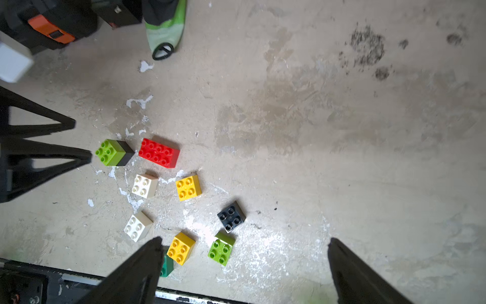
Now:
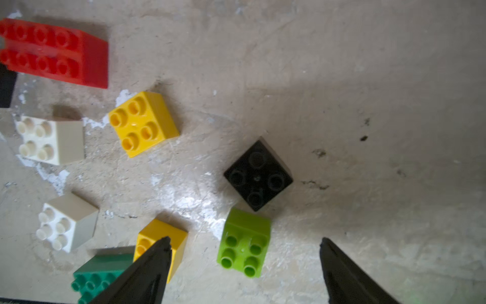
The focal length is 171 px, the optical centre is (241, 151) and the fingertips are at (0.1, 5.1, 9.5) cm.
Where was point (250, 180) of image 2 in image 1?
[227, 219]
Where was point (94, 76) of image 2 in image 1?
[172, 164]
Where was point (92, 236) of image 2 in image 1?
[144, 237]
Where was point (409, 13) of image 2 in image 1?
[291, 166]
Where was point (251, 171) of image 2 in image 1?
[228, 215]
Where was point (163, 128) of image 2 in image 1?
[196, 191]
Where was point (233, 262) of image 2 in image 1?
[215, 255]
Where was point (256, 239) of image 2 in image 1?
[226, 245]
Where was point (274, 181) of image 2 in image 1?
[236, 220]
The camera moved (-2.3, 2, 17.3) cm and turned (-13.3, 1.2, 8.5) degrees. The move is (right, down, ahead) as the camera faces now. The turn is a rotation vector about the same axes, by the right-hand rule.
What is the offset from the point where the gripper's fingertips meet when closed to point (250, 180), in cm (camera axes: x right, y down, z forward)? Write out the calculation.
Same point in image 1: (227, 219)
Lens distortion: small
Corrected for the turn = (227, 219) rotated by (13.3, -1.2, -8.5) degrees = (231, 178)
Disparity in x = 231 - 250 = -19 px
Pixels from centre = 231 - 241 = -10 px
Depth = (focal length * move right - pixels from centre * move ahead) / disparity = (171 * (-2.3) - (-10) * 17.3) / (-19) = (-393.3 - (-173)) / (-19) = -220.3 / (-19) = 11.6 cm
Right of the camera = (x - centre x) * depth / focal length = (250 - 241) * 11.6 / 171 = 0.6 cm
Down from the camera = (y - centre y) * depth / focal length = (180 - 151) * 11.6 / 171 = 2.0 cm
Offset = (right, down, depth) - fingertips = (0.6, 2.0, 11.6) - (0.1, 5.1, 9.5) = (0.5, -3.1, 2.1) cm
Between the fingers? no
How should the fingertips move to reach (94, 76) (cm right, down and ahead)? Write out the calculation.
Same point in image 1: (172, 164)
Lens distortion: small
Corrected for the turn = (172, 164) rotated by (13.3, -1.2, -8.5) degrees = (167, 135)
Disparity in x = 167 - 94 = 73 px
Pixels from centre = 167 - 241 = -74 px
Depth = (focal length * move right - pixels from centre * move ahead) / disparity = (171 * (-2.3) - (-74) * 17.3) / 73 = (-393.3 - (-1280.2)) / 73 = 886.9 / 73 = 12.1 cm
Right of the camera ≈ -10.4 cm
Down from the camera ≈ -4.9 cm
Offset = (right, down, depth) - fingertips = (-10.4, -4.9, 12.1) - (0.1, 5.1, 9.5) = (-10.5, -10.0, 2.6) cm
Between the fingers? no
